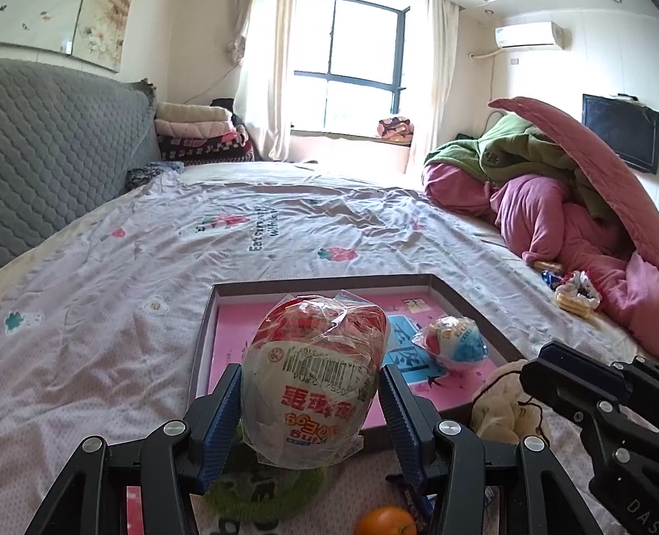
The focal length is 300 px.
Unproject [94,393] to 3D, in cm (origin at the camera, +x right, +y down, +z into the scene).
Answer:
(-22.0, 11.3, 19.5)

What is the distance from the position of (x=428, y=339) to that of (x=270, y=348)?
0.698ft

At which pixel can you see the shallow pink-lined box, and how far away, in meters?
(469, 310), 0.336 meters

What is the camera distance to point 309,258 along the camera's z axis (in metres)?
0.506

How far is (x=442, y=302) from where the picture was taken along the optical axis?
38.4 centimetres

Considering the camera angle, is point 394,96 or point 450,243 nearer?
point 450,243

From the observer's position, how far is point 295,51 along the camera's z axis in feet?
9.255

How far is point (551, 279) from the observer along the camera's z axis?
0.513 metres

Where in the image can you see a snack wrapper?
(575, 296)

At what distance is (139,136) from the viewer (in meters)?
1.170

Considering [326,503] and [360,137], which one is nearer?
[326,503]

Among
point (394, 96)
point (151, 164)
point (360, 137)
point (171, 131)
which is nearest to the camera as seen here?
point (151, 164)

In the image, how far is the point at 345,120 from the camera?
3349 mm

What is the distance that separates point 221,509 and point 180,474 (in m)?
0.110

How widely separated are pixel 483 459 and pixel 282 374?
0.223 feet

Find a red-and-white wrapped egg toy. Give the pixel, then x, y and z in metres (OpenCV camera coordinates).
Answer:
(316, 387), at (-0.004, 0.039, 0.090)

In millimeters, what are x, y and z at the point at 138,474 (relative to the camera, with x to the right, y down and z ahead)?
(-52, 56, 54)

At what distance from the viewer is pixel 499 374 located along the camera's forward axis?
0.175 metres

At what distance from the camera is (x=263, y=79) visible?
2.251 meters

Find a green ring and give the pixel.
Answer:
(267, 488)

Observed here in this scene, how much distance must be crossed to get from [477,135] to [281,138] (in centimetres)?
227.8
